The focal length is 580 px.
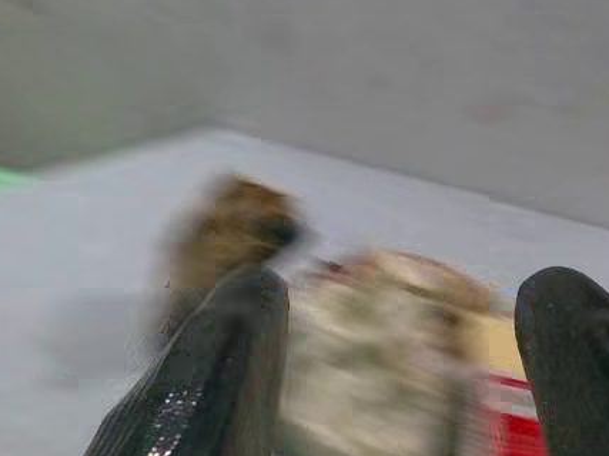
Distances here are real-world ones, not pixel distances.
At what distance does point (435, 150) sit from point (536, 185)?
0.170 metres

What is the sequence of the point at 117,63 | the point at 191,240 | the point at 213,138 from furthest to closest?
1. the point at 117,63
2. the point at 213,138
3. the point at 191,240

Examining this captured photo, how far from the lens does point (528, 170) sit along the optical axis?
0.893m

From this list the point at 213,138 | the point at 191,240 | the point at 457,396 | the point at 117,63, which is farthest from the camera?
the point at 117,63

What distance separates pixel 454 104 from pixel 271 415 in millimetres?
870

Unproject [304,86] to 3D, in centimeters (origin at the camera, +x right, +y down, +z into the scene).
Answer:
(0.1, -22.2, 92.7)

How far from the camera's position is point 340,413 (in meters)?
0.249

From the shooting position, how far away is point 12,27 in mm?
992

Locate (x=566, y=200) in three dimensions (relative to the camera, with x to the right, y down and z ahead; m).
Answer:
(0.415, -0.045, 0.891)

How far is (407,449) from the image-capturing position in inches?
9.10

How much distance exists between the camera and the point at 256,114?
952 mm

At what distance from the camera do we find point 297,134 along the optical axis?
94.8cm

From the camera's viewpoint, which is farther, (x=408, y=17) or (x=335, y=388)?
(x=408, y=17)

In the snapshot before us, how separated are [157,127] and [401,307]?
0.780 meters

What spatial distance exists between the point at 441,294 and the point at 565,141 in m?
0.686

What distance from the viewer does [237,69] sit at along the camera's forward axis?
37.00 inches

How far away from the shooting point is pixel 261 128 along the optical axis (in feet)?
3.136

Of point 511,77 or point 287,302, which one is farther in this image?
point 511,77

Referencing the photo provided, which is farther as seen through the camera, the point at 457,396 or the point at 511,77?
the point at 511,77

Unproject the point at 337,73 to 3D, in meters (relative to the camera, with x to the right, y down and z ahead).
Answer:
(0.052, -0.240, 0.914)

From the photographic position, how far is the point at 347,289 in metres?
0.311

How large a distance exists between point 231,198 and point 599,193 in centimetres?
77.5

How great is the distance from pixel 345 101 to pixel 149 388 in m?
0.886
